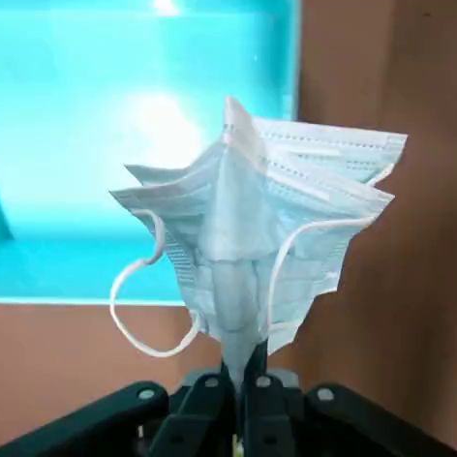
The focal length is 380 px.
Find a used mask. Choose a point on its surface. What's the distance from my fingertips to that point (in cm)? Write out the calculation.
Where the fingertips would meet: pixel (249, 351), depth: about 15.6 cm
Used mask: pixel (258, 222), depth: about 15.2 cm
Ahead = object depth - fingertip depth = 15.2 - 15.6 = -0.4 cm
Right of the fingertips: about 0.4 cm
Down from the fingertips: about -5.4 cm
Straight-line distance = sqrt(ahead^2 + right^2 + down^2) = sqrt((-0.4)^2 + 0.4^2 + (-5.4)^2) = 5.4 cm
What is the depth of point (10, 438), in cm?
55.3
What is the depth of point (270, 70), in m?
0.334
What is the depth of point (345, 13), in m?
0.313
